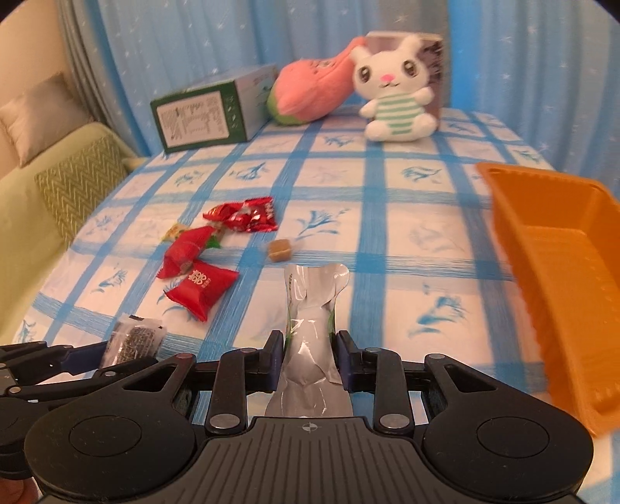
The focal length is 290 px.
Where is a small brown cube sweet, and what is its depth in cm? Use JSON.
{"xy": [280, 249], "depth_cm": 28.5}
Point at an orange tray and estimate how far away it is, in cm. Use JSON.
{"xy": [558, 271], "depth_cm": 22.6}
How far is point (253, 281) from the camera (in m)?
0.274
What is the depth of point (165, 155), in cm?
55.3
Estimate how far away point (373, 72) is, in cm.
37.9
